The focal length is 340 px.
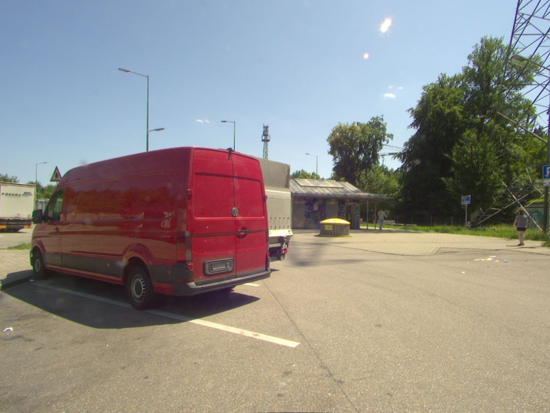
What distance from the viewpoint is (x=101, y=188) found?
6.59 metres

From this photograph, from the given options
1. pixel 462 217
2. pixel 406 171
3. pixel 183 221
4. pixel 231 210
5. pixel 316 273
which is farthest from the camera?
pixel 406 171

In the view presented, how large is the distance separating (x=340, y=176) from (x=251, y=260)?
59.4 meters

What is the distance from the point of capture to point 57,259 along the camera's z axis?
25.1 feet

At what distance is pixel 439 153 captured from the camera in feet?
156

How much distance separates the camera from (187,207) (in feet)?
16.3

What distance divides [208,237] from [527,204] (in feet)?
145

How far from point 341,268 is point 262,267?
4194 millimetres

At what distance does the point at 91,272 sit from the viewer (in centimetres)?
662

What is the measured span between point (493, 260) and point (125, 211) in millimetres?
11428

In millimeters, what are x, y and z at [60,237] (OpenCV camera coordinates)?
(-4639, 652, 7539)

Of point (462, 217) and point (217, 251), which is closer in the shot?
point (217, 251)

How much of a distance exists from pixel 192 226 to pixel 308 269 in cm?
498

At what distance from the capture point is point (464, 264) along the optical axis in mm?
10099

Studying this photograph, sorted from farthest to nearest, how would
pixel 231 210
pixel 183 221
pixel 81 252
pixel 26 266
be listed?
pixel 26 266, pixel 81 252, pixel 231 210, pixel 183 221

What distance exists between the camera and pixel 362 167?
63.4m

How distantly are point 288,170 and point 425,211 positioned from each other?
49030 millimetres

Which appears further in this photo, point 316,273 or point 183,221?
point 316,273

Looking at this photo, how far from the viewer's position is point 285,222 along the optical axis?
30.8 feet

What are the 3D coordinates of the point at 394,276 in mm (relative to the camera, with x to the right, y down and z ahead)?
(3011, 1679, 8296)

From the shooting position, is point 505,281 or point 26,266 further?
point 26,266

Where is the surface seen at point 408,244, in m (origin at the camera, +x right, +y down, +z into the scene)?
(6.76, 1.83, 16.68)

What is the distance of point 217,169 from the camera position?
17.6 feet
